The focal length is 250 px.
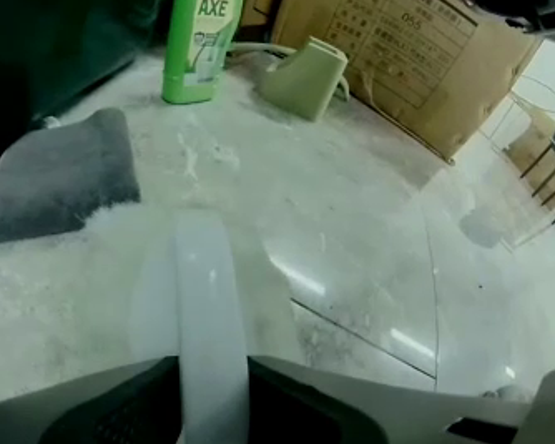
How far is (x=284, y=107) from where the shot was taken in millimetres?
388

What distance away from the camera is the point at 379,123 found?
1.854 ft

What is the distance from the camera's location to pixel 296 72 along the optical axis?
0.353m

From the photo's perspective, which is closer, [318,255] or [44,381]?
[44,381]

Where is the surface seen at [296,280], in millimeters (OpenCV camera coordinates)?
(17, 48, 211)

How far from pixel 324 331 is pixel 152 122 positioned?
274mm

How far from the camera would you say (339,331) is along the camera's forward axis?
202 mm

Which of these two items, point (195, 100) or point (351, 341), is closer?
point (351, 341)

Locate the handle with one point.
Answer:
[210, 343]

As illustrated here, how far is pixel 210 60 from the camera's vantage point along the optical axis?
266mm

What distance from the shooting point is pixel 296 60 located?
0.343 metres

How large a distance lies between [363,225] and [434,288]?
121mm

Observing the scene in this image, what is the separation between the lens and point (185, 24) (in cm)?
21.8

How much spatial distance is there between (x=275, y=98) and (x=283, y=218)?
231 mm

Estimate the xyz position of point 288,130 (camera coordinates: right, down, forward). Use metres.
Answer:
(0.018, -0.128, 0.354)

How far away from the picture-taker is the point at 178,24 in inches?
8.58

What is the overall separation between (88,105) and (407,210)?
1.479ft

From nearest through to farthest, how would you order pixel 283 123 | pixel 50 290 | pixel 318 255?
pixel 50 290
pixel 318 255
pixel 283 123
